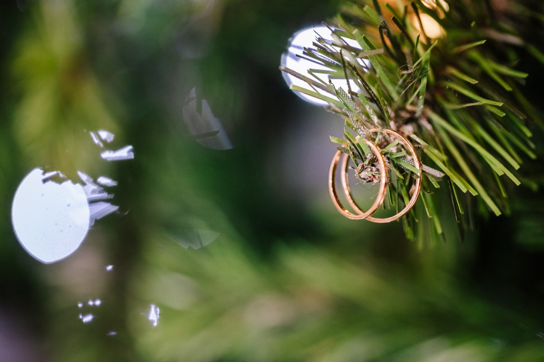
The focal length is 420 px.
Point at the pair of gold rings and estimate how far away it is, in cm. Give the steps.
Position in the image: (381, 182)
Edges: (334, 203), (416, 155)
Apparent span = sqrt((416 - 334)**2 + (203 - 155)**2) = 95 px
True span ~ 2.1 cm
Depth = focal length * true span / apparent span = 420 * 2.1 / 95 = 9.3 cm
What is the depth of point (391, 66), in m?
0.102
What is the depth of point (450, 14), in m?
0.108
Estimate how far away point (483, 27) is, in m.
0.112
